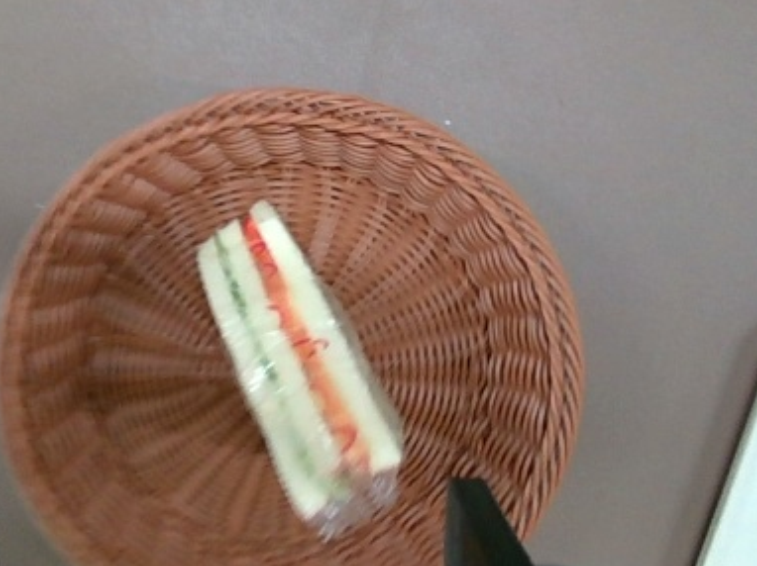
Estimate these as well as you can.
On screen, must the sandwich move down or up to reach the basket near column 476, row 266?
Answer:
up
which direction does the sandwich need to be dragged to reach the basket near column 476, row 266, right or left?
Answer:
right
Quick check: is the sandwich more than 10 centimeters wide? (yes/no)
Answer:
no
